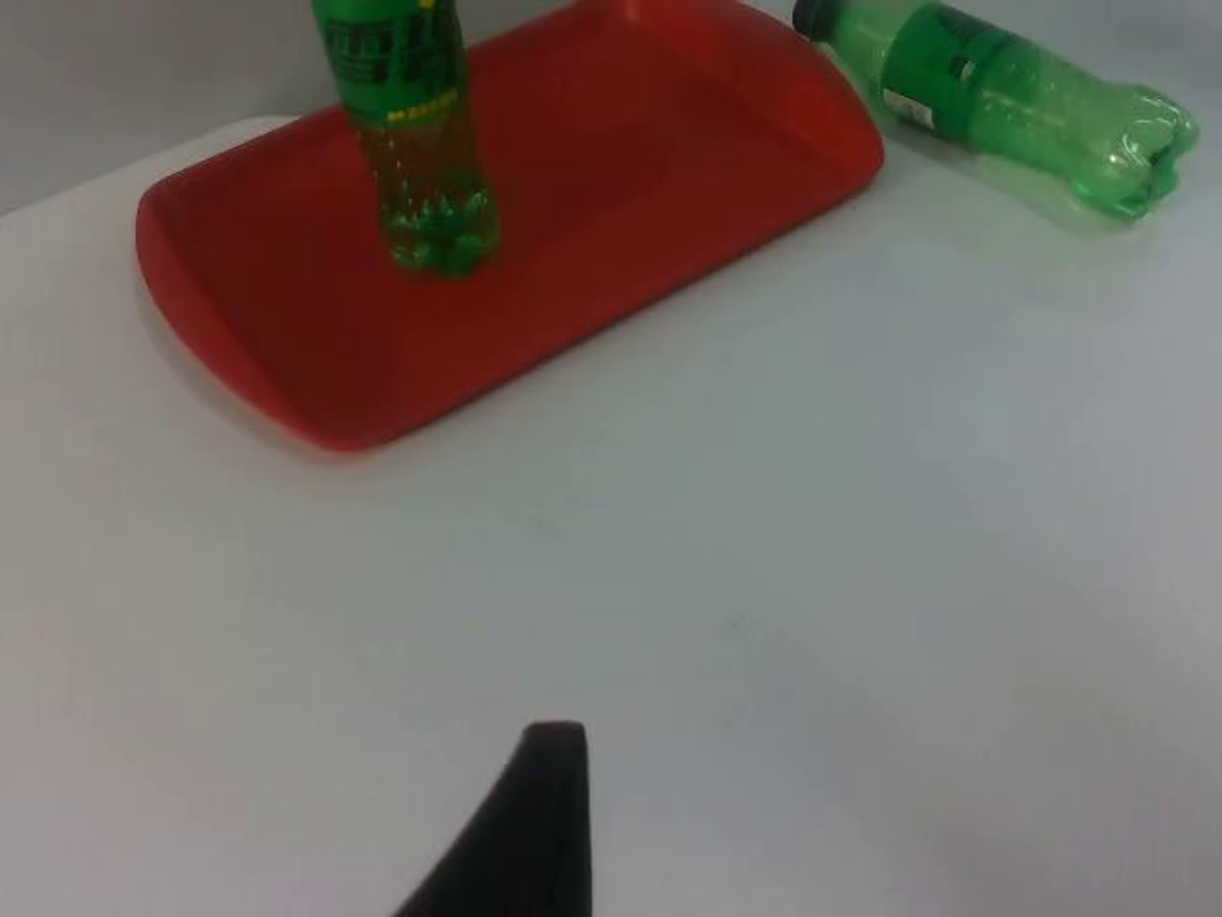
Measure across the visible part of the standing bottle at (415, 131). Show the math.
Physical size ≈ 5.5 cm
Endpoints: (358, 143), (473, 120)
Apparent size = √((473 − 358)² + (143 − 120)²) = 117 px
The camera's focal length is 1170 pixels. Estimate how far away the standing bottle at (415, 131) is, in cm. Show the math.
Depth = focal length × physical size / apparent size = 1170 × 5.5 / 117 = 55.0 cm
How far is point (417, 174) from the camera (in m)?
0.565
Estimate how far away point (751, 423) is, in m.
0.534
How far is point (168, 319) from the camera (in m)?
0.569
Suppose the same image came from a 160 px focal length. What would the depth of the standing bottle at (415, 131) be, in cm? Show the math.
Depth = focal length × physical size / apparent size = 160 × 5.5 / 117 = 7.5 cm
